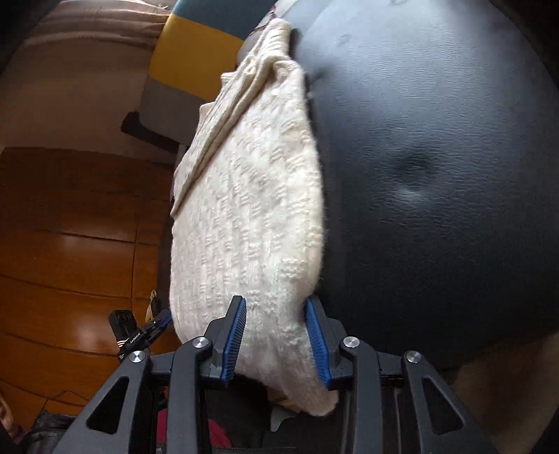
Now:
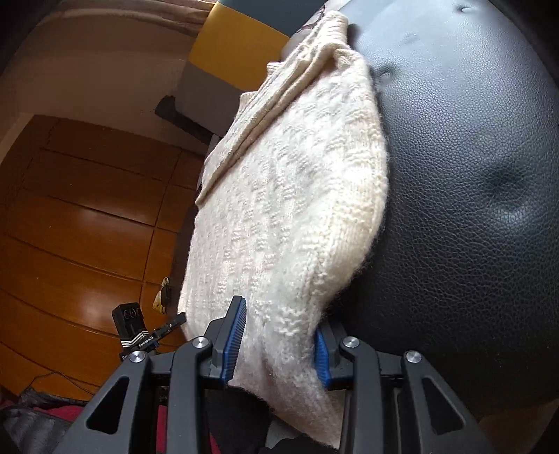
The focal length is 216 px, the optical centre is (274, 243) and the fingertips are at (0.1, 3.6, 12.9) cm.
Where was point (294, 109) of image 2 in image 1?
[244, 121]
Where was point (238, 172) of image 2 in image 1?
[204, 183]
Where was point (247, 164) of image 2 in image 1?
[211, 175]
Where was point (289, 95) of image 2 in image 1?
[239, 108]
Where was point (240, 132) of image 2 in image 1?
[202, 145]
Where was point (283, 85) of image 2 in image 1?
[233, 99]
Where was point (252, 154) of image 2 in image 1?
[214, 165]
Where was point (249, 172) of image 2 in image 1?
[213, 182]
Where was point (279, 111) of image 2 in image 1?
[233, 123]
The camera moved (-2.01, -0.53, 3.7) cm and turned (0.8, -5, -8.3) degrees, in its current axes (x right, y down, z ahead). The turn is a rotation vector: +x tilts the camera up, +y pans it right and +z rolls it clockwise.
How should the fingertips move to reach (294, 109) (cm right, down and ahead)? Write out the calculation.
In image 1: (244, 121)
Lens distortion: too large to triangulate
Depth ≈ 18.7 cm
Right of the camera ≈ 2.0 cm
Down from the camera ≈ -13.6 cm
Offset = (right, down, depth) - fingertips = (2.0, -13.6, 18.7) - (0.1, 3.6, 12.9) = (1.9, -17.2, 5.8) cm
Between the fingers? no
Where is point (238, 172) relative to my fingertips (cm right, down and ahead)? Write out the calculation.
In image 1: (204, 183)
Lens distortion: small
Without the rotation = (204, 183) rotated by (-0.8, 5, 8.3) degrees = (233, 180)
Disparity in y = 180 - 172 = 8 px, too small to triangulate
Depth ≈ 28.4 cm
Right of the camera ≈ -4.9 cm
Down from the camera ≈ -9.8 cm
Offset = (right, down, depth) - fingertips = (-4.9, -9.8, 28.4) - (0.1, 3.6, 12.9) = (-5.0, -13.4, 15.5) cm
Between the fingers? no
